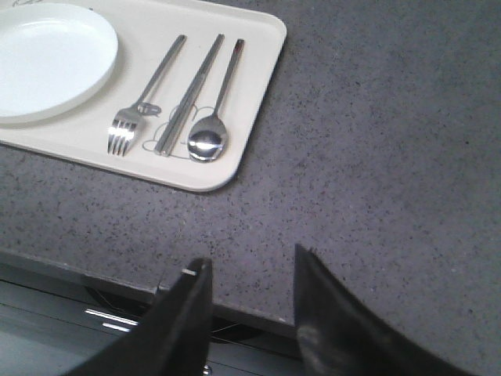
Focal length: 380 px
Q: The white plate seen at (58, 47): left or right of the hand?
A: left
Q: The white plate seen at (58, 47) — how far ahead of the fingertips along the approach axis?
A: roughly 37.1 centimeters
